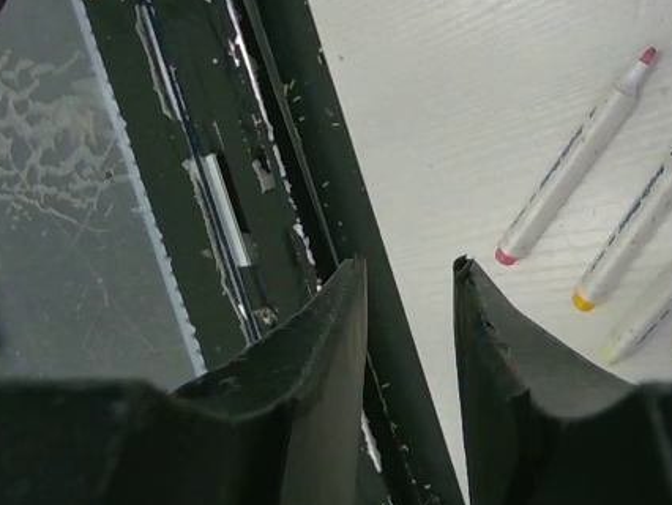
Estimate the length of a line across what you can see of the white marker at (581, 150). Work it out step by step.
Actual size ≈ 11.0 cm
Edges: (500, 262), (655, 51)
Apparent size = √((655 − 500)² + (262 − 51)²) = 262 px
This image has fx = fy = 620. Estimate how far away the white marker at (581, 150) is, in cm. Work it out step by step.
Depth = focal length × actual size / apparent size = 620 × 11.0 / 262 = 26.0 cm
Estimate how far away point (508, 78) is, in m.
0.27
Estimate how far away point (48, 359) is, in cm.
49.3
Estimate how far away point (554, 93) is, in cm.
26.2
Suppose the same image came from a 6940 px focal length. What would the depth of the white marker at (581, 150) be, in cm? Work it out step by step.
Depth = focal length × actual size / apparent size = 6940 × 11.0 / 262 = 291.4 cm
